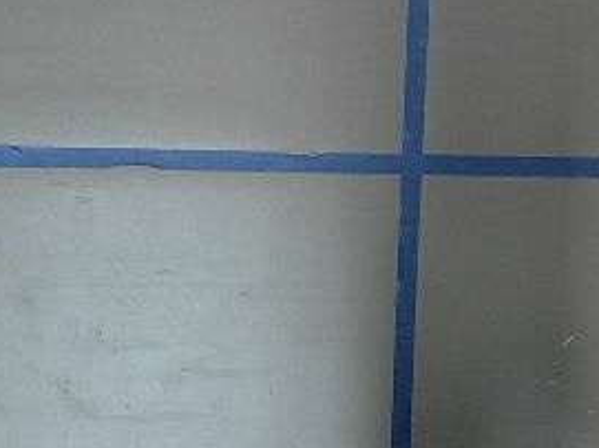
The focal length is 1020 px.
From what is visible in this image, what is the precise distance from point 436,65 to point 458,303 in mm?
116

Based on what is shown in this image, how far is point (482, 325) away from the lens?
0.50 metres

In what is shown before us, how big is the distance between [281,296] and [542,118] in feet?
0.50

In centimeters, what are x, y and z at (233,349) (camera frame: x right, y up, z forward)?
(-3.3, -6.2, 50.0)

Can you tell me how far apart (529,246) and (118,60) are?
8.55 inches

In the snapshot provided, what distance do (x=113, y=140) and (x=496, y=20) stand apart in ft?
0.63

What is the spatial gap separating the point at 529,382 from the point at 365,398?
8.1 cm

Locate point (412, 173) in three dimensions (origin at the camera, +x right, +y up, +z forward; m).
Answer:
(0.054, 0.024, 0.498)

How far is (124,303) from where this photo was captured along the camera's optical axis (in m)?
0.50

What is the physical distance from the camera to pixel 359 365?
0.50 meters

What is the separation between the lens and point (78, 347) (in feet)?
1.64

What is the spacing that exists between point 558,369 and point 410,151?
0.428ft

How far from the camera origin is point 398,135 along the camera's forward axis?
19.64 inches

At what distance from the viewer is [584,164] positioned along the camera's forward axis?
498 millimetres

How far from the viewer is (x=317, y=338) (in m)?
0.50

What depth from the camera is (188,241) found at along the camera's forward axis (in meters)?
0.50

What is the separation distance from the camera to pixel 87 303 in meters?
0.50

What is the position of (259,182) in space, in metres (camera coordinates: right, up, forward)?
(-0.019, 0.020, 0.498)
